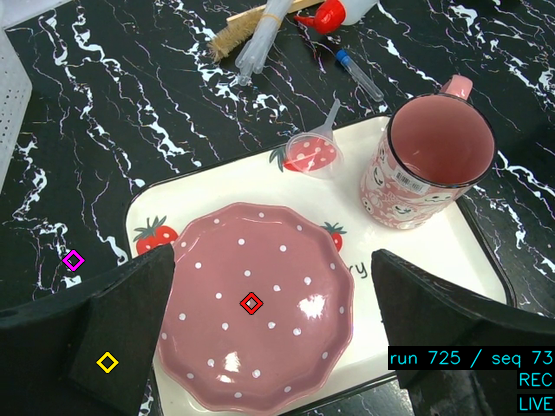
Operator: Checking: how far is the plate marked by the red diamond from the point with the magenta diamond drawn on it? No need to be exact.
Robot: 204mm
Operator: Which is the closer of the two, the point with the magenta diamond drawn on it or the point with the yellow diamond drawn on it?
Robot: the point with the yellow diamond drawn on it
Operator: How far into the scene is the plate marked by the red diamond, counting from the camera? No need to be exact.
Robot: 331mm
